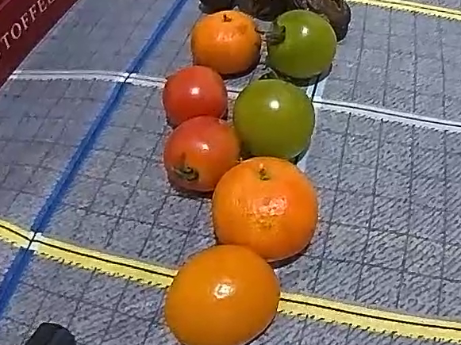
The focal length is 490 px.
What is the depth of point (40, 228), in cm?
20.1
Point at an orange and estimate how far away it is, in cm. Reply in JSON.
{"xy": [222, 299], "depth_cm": 15.0}
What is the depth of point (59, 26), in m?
0.303
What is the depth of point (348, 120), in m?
0.236
